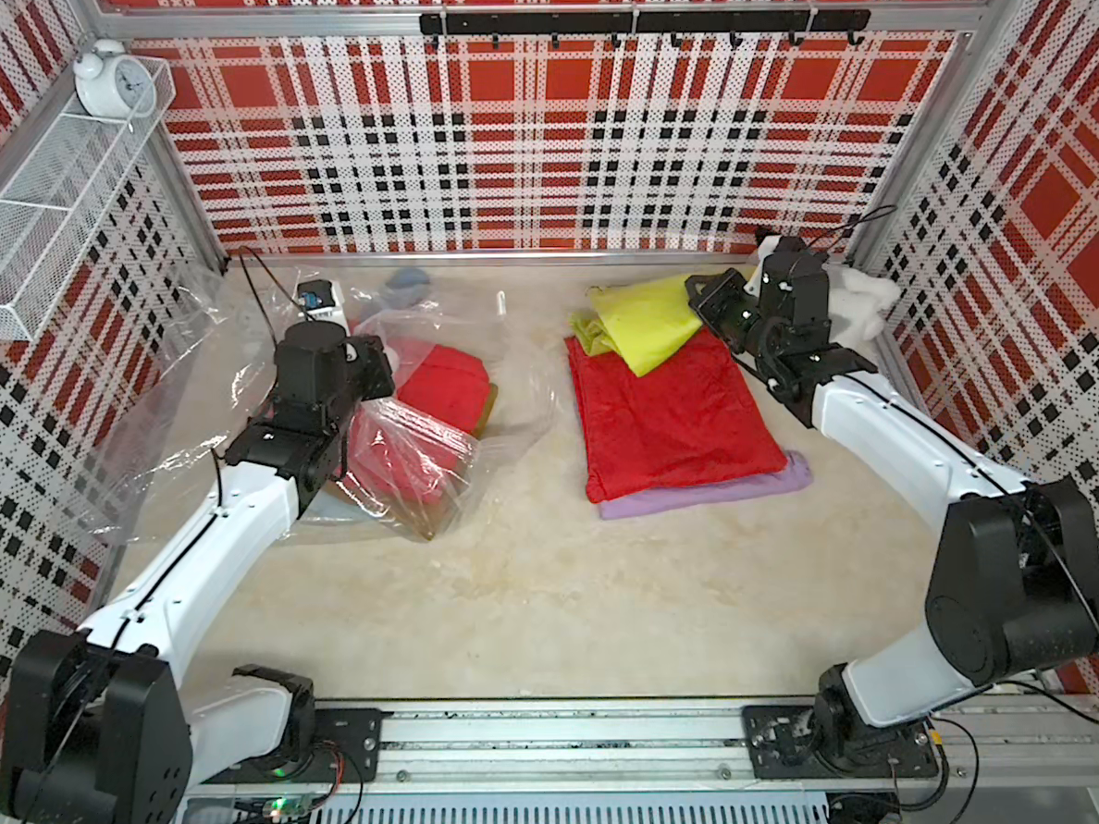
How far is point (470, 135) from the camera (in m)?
1.097
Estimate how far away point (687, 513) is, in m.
0.917
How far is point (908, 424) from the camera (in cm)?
55.3
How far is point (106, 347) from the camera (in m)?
0.957
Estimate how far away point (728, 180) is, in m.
1.179
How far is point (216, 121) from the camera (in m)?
1.055
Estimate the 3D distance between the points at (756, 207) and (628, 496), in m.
0.617
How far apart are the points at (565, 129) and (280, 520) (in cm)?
76.4
